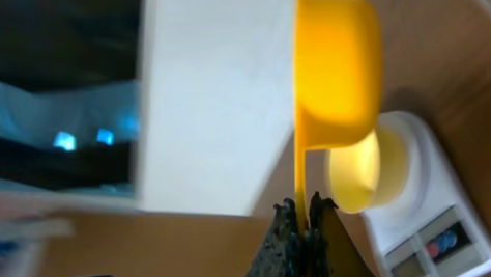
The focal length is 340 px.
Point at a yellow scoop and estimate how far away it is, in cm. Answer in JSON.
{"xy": [336, 36], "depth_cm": 9.8}
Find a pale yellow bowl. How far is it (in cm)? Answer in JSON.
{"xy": [366, 165], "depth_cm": 44.8}
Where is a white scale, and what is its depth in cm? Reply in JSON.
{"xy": [435, 249], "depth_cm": 34.8}
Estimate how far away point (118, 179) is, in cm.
102.4
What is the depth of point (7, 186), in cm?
98.4
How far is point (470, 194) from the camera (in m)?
0.34
